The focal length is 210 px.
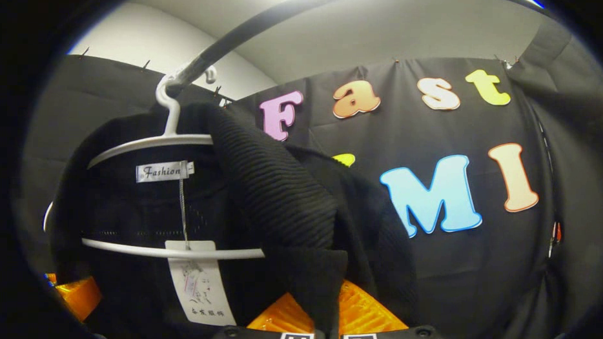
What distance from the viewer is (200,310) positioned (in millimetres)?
121

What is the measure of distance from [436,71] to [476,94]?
251 millimetres

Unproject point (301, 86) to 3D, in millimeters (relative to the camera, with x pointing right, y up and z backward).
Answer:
(-15, 550, -1122)

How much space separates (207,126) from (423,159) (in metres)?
0.740

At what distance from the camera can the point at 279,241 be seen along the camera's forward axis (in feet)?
0.325

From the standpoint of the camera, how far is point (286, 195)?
106mm

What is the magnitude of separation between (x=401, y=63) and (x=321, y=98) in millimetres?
508

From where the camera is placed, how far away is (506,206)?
443 millimetres

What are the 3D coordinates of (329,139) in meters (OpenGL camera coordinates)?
(0.120, 0.148, -0.893)

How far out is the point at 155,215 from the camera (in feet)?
0.448

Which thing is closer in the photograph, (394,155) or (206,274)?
(206,274)

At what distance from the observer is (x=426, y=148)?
2.234ft

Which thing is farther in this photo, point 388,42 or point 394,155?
point 388,42

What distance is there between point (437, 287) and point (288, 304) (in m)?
0.700

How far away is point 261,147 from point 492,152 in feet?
2.738

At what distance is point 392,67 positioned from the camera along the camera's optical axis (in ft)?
3.008

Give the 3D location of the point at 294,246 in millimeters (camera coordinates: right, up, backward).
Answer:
(-4, -43, -97)

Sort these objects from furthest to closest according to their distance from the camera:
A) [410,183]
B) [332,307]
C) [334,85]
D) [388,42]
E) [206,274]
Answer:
[388,42] → [334,85] → [410,183] → [206,274] → [332,307]

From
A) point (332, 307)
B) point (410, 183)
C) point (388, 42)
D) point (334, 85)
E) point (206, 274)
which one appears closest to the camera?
point (332, 307)

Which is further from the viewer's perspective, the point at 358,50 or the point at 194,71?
the point at 358,50

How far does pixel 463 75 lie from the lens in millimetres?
695

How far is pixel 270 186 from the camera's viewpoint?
10.7 cm

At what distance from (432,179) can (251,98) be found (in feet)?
3.780
